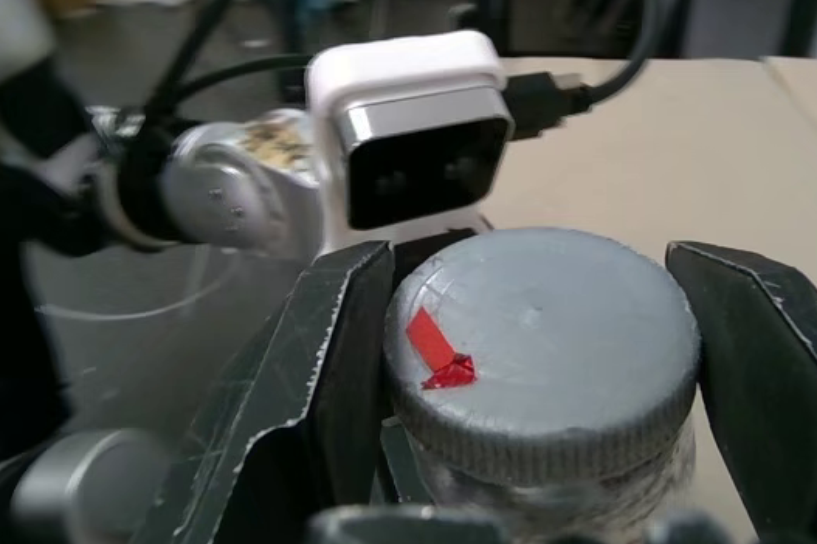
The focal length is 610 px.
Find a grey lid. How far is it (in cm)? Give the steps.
Position in the image: (577, 329)
Opposite edges: (386, 356), (698, 356)
Size in the image = 698 - 386 = 312 px
Physical size ~ 4.2 cm
Depth = focal length * physical size / size in the image = 610 * 4.2 / 312 = 8.2 cm
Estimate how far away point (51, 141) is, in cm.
29.4
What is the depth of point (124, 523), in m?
0.37
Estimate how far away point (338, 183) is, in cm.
16.1
